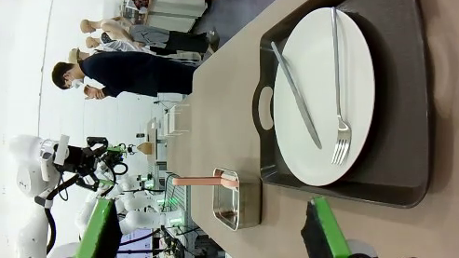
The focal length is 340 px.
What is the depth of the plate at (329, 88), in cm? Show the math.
Real size ≈ 25.5 cm
Edges: (318, 186), (329, 8)
Apparent size = √((329 − 318)² + (186 − 8)²) = 178 px
Depth = focal length × real size / apparent size = 340 × 25.5 / 178 = 48.7 cm
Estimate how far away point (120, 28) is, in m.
3.542
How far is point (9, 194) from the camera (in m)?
3.930
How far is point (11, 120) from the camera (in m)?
3.978
